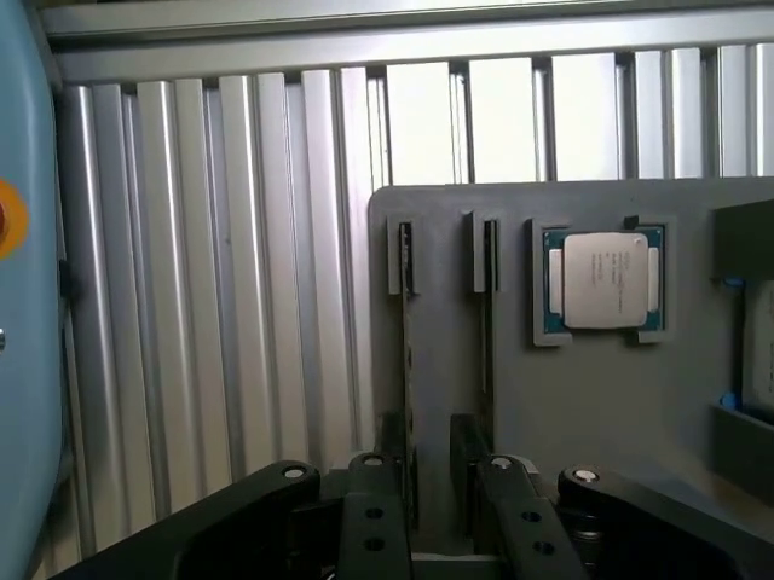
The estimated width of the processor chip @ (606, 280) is 3.9cm.
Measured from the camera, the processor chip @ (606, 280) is 20.9cm away.
